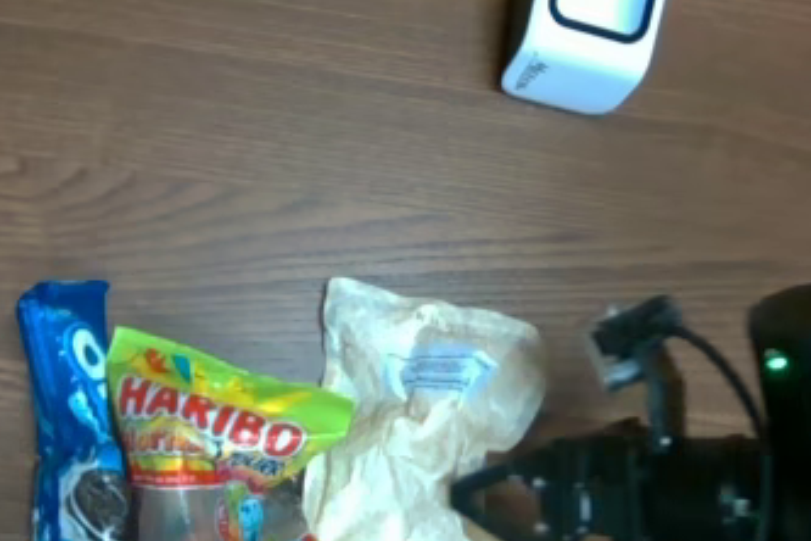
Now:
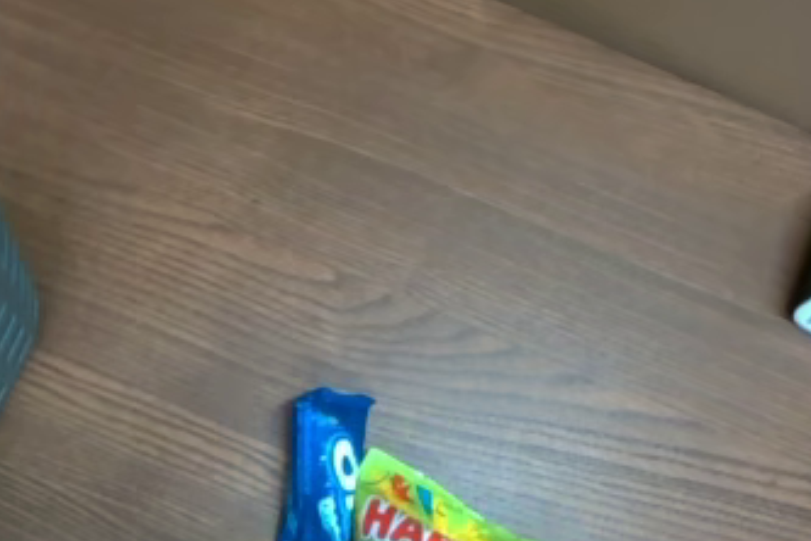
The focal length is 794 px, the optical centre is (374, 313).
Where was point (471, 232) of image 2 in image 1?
[156, 81]
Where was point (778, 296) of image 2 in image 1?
[484, 69]
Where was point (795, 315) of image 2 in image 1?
[502, 85]
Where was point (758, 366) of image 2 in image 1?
[481, 145]
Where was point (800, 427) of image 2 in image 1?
[532, 193]
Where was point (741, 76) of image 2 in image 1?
out of view
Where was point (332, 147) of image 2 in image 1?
out of view
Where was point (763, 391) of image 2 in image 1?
[490, 167]
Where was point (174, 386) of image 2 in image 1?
out of view
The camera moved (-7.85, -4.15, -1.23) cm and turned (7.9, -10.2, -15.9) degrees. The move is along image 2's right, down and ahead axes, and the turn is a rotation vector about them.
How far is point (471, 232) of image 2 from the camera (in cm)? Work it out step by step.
In image 1: (156, 81)
Lens distortion: small
Without the rotation = (156, 81) rotated by (-7.9, 10.2, 15.9) degrees = (358, 171)
Shift in x = 358 − 471 = -113 px
Pixels from centre = 358 − 374 = -16 px
Depth = (focal length × move right − pixels from centre × move ahead) / shift = (794 × (-7.85) − (-16) × (-1.23)) / (-113) = (-6232.9 − 19.68) / (-113) = -6252.58 / (-113) = 55.3 cm
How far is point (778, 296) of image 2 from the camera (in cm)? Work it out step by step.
In image 1: (484, 69)
Lens distortion: small
Without the rotation = (484, 69) rotated by (-7.9, 10.2, 15.9) degrees = (676, 234)
Shift in x = 676 − 778 = -102 px
Pixels from centre = 676 − 374 = 302 px
Depth = (focal length × move right − pixels from centre × move ahead) / shift = (794 × (-7.85) − 302 × (-1.23)) / (-102) = (-6232.9 − (-371.46)) / (-102) = -5861.44 / (-102) = 57.5 cm
